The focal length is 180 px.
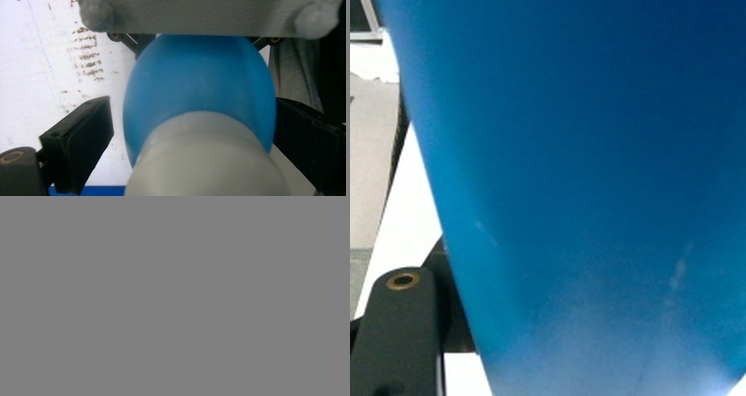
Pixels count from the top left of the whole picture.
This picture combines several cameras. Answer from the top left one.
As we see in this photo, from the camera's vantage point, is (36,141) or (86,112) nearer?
(86,112)

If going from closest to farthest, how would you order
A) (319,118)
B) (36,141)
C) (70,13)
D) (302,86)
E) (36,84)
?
(319,118)
(70,13)
(36,84)
(36,141)
(302,86)

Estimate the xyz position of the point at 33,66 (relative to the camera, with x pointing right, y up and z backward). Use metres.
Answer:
(-0.199, 0.045, -0.251)

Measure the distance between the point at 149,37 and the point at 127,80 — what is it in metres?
0.155

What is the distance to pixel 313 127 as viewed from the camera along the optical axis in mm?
78

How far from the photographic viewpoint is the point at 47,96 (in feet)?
0.869

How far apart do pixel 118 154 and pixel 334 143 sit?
0.281 m

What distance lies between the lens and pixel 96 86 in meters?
0.254

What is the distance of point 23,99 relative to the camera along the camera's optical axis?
26.9cm

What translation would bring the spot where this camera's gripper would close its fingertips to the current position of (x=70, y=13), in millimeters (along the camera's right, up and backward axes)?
(-141, 115, -110)

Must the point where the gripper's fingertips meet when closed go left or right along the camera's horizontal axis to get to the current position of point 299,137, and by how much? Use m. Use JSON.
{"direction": "right", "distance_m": 0.052}

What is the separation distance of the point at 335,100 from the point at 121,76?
0.384 metres

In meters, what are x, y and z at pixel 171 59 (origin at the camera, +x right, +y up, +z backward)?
(-0.001, 0.018, -0.084)

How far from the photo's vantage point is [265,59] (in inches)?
9.12

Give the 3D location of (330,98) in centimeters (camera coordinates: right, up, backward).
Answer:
(29.3, 0.0, -32.8)

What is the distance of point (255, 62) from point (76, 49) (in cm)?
23.6

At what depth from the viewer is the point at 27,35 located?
237 millimetres

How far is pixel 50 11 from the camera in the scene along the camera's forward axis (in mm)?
225

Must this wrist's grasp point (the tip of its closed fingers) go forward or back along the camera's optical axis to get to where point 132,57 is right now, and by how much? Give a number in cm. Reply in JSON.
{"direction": "forward", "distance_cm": 12.4}

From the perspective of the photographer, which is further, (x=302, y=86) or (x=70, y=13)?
(x=302, y=86)

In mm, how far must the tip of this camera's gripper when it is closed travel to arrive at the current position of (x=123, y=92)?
164

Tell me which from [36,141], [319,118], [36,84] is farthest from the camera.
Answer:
[36,141]

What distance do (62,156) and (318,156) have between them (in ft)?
0.358

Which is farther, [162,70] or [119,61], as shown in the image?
[119,61]

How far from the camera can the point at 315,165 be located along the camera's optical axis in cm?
7.9

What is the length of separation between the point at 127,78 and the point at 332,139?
0.732ft

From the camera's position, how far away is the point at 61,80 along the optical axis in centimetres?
25.5
